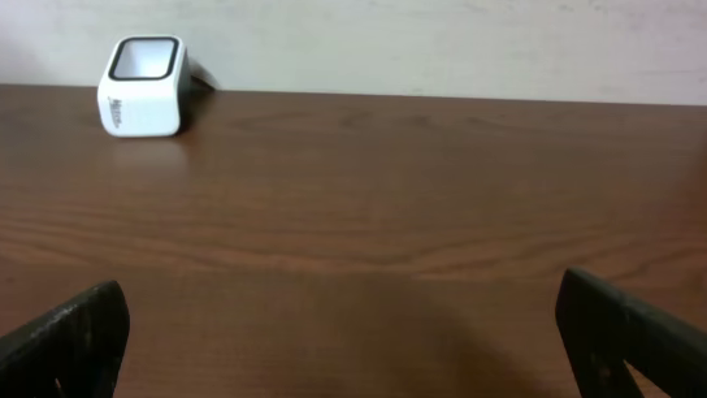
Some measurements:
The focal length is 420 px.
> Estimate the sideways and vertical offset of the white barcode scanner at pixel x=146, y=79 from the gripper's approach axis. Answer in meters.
Left 0.213 meters, then down 0.040 meters.
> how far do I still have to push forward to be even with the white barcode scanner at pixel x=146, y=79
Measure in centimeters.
39.2 centimeters.
